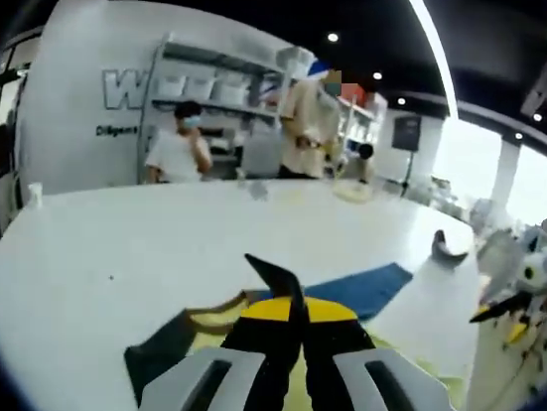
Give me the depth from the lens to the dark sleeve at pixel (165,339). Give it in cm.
About 23.4 cm.
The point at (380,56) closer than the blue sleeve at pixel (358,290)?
no
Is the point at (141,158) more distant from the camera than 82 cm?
yes
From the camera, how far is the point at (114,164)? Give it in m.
That's 1.927 m.
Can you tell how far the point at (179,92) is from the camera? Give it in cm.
About 168.8 cm from the camera.
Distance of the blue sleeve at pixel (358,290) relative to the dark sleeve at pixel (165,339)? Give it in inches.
It comes to 15.5 in.
